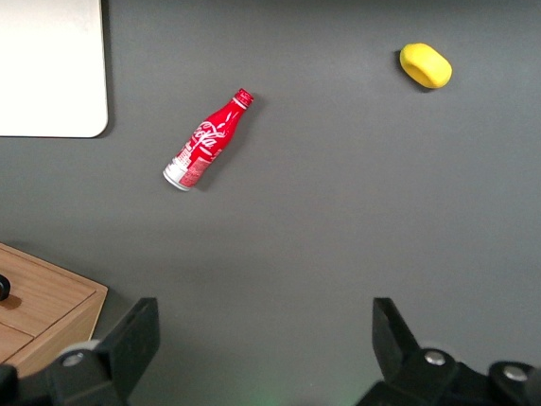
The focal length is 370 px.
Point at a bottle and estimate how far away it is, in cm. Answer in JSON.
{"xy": [214, 133], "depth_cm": 55.9}
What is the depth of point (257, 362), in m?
0.669
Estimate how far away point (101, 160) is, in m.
0.626
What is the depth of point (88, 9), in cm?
59.3
